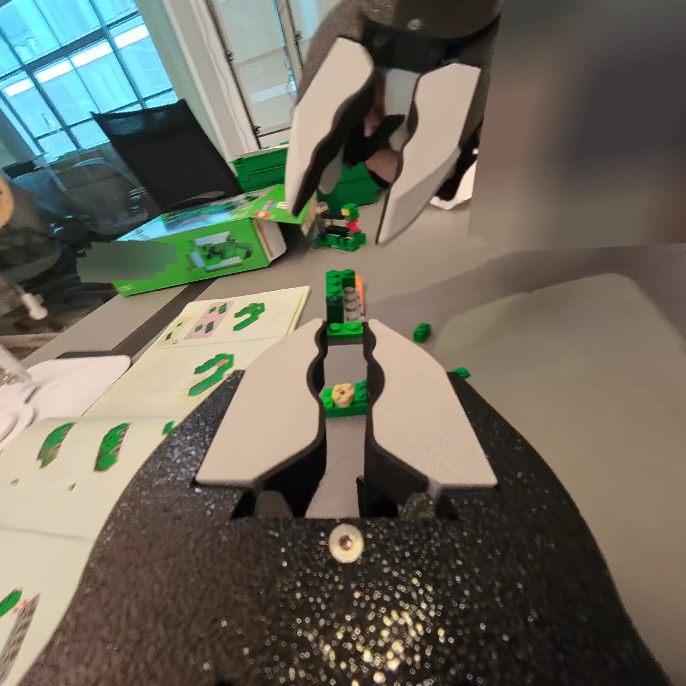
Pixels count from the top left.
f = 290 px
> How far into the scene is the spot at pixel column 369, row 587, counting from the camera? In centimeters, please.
4 centimeters
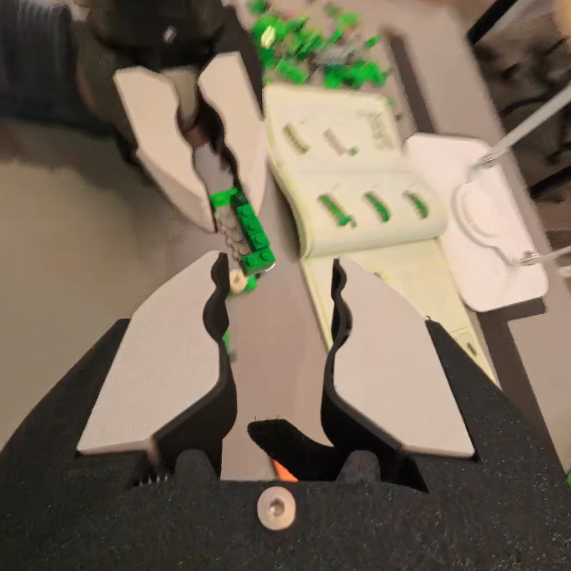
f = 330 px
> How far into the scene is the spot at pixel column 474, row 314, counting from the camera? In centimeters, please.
36 centimeters
